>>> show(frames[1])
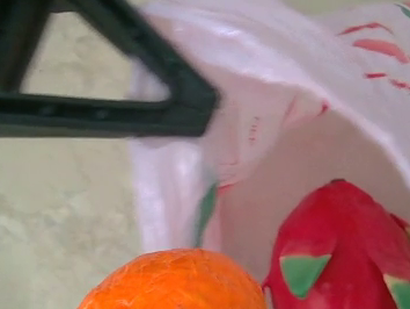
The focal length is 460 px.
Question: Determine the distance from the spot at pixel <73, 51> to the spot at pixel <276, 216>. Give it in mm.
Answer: 319mm

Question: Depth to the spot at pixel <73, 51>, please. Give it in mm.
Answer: 537mm

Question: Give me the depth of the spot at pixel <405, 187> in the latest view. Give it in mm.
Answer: 345mm

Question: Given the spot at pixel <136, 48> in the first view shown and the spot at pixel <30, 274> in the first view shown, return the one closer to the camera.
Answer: The spot at pixel <136, 48> in the first view shown

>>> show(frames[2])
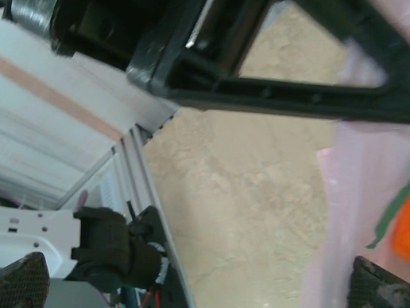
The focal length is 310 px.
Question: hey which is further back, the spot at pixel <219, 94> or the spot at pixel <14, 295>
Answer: The spot at pixel <219, 94>

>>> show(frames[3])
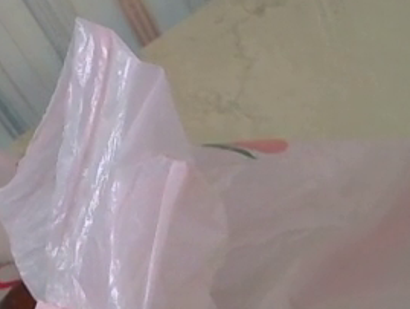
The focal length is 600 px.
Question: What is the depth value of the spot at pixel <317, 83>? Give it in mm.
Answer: 595mm

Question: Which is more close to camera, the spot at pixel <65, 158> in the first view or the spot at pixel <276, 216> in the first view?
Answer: The spot at pixel <276, 216> in the first view

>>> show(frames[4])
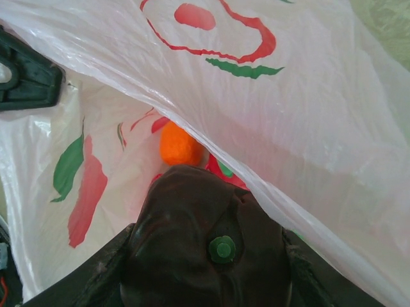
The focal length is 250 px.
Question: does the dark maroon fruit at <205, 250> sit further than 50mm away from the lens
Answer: Yes

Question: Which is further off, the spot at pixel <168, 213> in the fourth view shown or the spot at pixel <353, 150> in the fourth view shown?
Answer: The spot at pixel <353, 150> in the fourth view shown

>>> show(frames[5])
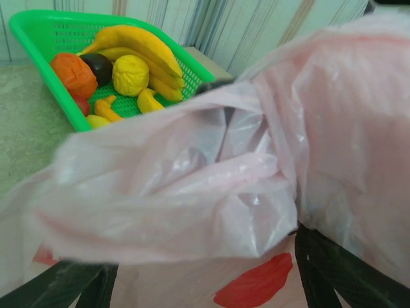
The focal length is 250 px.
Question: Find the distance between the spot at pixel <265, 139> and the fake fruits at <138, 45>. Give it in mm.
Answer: 432mm

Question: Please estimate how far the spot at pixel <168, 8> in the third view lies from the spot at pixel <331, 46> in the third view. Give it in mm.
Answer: 298mm

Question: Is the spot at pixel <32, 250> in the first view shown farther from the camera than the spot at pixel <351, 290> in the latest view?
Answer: Yes

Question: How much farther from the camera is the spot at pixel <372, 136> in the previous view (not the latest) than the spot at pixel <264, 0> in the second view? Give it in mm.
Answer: 156mm

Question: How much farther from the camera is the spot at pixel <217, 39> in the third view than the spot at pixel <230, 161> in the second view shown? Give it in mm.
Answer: 260mm

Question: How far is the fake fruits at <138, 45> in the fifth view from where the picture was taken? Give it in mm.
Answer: 448mm

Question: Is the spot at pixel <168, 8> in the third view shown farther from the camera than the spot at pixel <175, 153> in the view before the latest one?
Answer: Yes

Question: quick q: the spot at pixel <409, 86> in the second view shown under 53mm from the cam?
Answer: No

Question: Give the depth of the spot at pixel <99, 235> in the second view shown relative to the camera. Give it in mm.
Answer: 353mm

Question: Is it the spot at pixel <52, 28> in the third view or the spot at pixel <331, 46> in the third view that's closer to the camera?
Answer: The spot at pixel <331, 46> in the third view

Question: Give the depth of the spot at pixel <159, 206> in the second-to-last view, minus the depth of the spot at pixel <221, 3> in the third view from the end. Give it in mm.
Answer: -701mm

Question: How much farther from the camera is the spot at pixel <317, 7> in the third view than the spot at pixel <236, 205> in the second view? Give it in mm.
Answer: 268mm

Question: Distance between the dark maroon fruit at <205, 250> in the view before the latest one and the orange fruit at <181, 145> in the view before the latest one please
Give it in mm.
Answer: 214mm

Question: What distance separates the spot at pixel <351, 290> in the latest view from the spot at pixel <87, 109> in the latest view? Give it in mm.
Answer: 400mm

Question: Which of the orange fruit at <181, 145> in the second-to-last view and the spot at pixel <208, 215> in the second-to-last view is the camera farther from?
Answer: The orange fruit at <181, 145> in the second-to-last view

